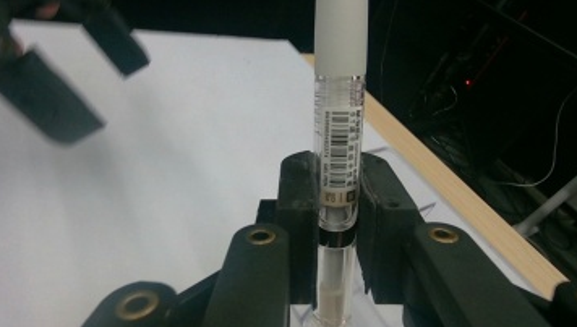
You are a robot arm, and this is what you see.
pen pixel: x=339, y=89
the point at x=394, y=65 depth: 142cm
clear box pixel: no clear box visible
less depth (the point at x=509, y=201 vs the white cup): not in view
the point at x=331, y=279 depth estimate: 9cm
